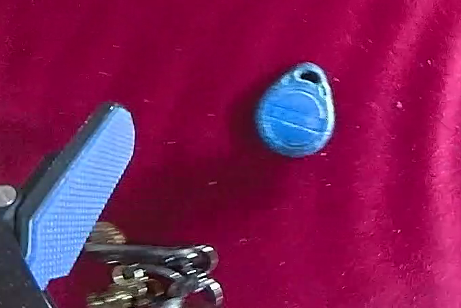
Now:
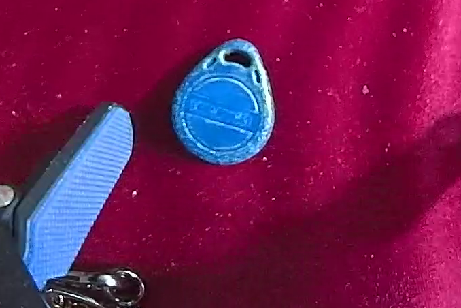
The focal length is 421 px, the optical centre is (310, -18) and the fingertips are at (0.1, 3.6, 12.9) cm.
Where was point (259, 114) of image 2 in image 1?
[323, 119]
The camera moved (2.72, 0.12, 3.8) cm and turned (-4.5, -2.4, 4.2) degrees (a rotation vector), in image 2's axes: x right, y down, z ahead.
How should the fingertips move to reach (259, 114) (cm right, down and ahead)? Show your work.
Same point in image 1: (323, 119)
Lens distortion: small
With the camera's turn undone = (323, 119) rotated by (4.5, 2.4, -4.2) degrees = (349, 82)
Shift in x = 349 - 259 = 90 px
Pixels from centre = 349 - 310 = 39 px
Depth = (focal length × move right - pixels from centre × move ahead) / shift = (421 × 2.72 - 39 × 3.8) / 90 = (1145.12 - 148.2) / 90 = 996.92 / 90 = 11.1 cm
Right of the camera = (x - centre x) × depth / focal length = (259 - 310) × 11.1 / 421 = -1.3 cm
Down from the camera = (y - centre y) × depth / focal length = (114 - (-18)) × 11.1 / 421 = 3.5 cm
From the fingertips = (right, down, depth) - fingertips = (-1.3, 3.5, 11.1) - (0.1, 3.6, 12.9) = (-1.4, -0.1, -1.8) cm
Is that point where the fingertips would close? yes
